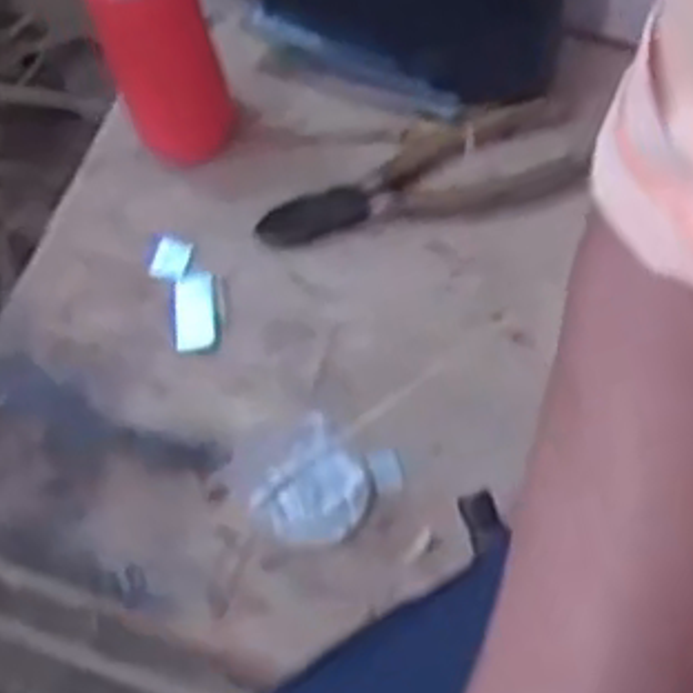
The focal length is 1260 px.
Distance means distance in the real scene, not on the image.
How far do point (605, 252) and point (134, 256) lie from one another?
0.346m

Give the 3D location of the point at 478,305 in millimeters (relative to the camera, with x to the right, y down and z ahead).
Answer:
(65, -20, 618)

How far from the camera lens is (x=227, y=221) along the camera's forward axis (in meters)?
0.653

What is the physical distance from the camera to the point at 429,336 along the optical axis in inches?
24.21

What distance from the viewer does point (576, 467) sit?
0.335m

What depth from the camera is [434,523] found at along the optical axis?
1.897 feet

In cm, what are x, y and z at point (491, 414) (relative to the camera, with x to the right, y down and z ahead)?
(6.8, 3.2, 58.9)

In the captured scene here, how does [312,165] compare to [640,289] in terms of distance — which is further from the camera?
[312,165]

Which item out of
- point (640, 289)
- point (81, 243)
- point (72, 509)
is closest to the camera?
point (640, 289)

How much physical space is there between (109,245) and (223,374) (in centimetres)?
9.8

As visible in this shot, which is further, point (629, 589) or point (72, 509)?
point (72, 509)

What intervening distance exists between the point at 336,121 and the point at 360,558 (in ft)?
0.807

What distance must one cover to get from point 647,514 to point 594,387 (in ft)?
0.155

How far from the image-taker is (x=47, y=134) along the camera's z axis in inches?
44.64

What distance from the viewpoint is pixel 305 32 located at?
0.706 metres

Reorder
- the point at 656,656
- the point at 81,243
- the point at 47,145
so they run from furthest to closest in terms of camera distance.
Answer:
the point at 47,145 → the point at 81,243 → the point at 656,656

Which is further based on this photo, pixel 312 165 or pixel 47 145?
pixel 47 145

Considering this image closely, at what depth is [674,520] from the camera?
1.015 feet

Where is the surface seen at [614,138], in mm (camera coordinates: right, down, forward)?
(77, -59, 360)

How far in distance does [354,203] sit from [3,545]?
0.240 m

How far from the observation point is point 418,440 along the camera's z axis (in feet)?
1.918

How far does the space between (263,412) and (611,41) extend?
10.77 inches

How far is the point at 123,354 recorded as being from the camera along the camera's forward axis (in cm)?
62.7
